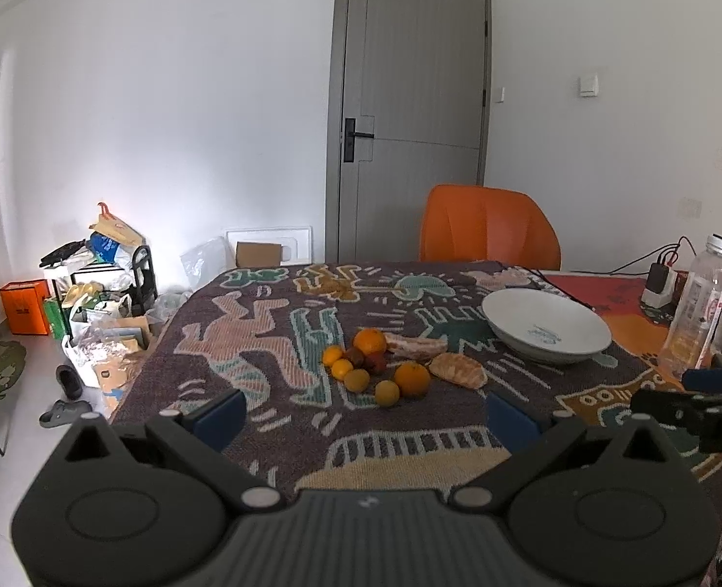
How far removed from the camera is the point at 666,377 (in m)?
0.394

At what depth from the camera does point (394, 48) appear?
159.1cm

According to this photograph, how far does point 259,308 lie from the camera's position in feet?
1.802

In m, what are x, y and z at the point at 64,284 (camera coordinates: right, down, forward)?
(-1.733, -0.072, 1.590)

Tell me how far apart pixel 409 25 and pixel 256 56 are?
2.686 feet

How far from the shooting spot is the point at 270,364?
1.354 feet

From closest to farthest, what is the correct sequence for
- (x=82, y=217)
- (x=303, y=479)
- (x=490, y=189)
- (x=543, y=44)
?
(x=303, y=479), (x=490, y=189), (x=543, y=44), (x=82, y=217)

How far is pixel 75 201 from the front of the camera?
1.588 metres

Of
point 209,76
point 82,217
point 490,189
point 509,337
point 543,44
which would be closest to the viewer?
point 509,337

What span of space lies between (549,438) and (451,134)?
2.021 metres

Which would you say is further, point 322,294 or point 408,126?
point 408,126

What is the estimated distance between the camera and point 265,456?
28.3 centimetres

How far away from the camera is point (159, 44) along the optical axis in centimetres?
136.1

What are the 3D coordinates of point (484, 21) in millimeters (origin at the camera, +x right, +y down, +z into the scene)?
(700, -1585, 1563)

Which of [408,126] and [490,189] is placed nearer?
[490,189]

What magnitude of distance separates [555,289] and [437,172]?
1.405 metres

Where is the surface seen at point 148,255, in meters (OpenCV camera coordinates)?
(-1.178, -0.219, 1.755)

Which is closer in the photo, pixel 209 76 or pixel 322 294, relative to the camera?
pixel 322 294

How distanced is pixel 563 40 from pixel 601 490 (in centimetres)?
169.1

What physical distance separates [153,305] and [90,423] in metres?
2.033

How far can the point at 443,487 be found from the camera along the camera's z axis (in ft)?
0.854

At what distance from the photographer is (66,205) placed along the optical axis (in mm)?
1579

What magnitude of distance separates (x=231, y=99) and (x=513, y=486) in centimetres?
196.2
